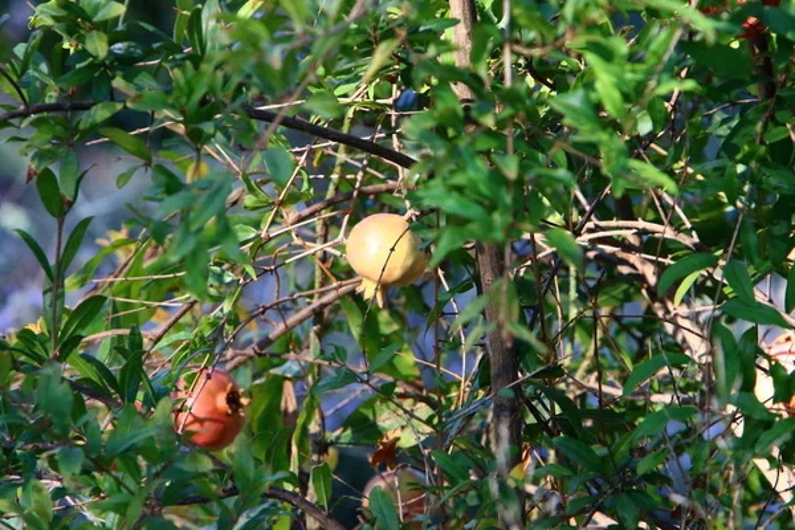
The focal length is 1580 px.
- front-most of the narrow green leaf @ 652,369, the bare branch @ 286,327: the narrow green leaf
- z offset the ripe red pomegranate @ 212,411 from the tree branch @ 331,135: 0.43 m
- the spot at 130,376 camera depth: 1.34 m
- the spot at 485,187 observed depth: 1.04 m
- distance from camera to the yellow pomegranate fruit @ 384,255: 1.53 m
